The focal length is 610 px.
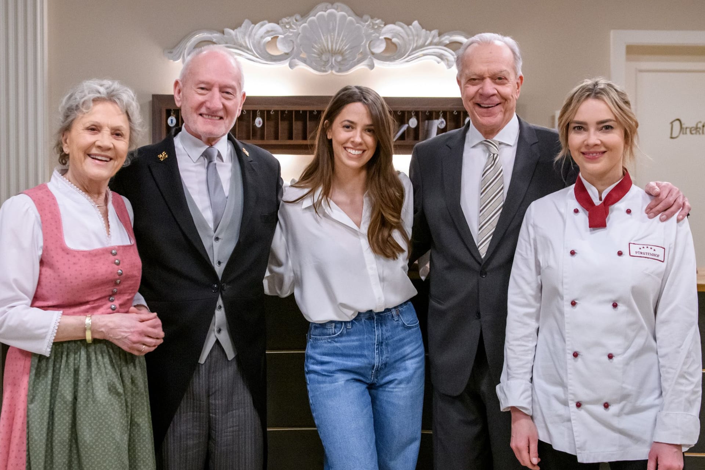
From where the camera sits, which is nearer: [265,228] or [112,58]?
[265,228]

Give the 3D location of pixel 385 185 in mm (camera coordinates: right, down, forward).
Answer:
(105, -159, 1933)

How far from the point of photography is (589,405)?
60.9 inches

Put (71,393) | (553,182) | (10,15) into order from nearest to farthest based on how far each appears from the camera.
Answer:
(71,393) → (553,182) → (10,15)

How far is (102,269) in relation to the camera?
159 centimetres

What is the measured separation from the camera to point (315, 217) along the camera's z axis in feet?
6.21

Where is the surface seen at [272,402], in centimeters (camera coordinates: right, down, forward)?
(-30, 63, 229)

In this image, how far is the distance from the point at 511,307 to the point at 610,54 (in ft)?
12.2

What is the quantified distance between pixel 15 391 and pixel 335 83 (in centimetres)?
365

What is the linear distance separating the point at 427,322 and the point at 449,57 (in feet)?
10.3

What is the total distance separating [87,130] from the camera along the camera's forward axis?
1.64 meters

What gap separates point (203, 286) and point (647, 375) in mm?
1229

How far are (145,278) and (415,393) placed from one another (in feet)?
2.91

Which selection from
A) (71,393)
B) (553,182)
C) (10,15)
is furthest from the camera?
(10,15)

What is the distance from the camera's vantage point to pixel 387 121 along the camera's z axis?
1.92 meters

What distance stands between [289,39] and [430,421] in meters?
3.33

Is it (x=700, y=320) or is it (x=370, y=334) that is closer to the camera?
(x=370, y=334)

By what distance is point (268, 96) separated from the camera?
4.63 metres

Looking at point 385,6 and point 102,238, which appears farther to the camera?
point 385,6

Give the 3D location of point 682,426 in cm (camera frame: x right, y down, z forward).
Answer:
(80, 47, 148)

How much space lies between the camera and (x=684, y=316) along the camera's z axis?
1.51 meters

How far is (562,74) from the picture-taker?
4715 mm

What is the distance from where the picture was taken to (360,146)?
1.88m
